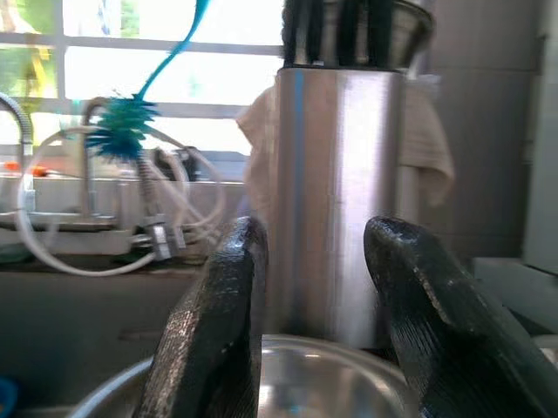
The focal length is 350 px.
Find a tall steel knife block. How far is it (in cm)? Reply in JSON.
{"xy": [334, 158], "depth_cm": 29.9}
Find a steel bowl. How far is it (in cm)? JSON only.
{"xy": [312, 378], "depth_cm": 19.6}
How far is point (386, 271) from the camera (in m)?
0.08
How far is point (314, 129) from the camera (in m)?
0.30
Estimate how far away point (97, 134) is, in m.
0.40
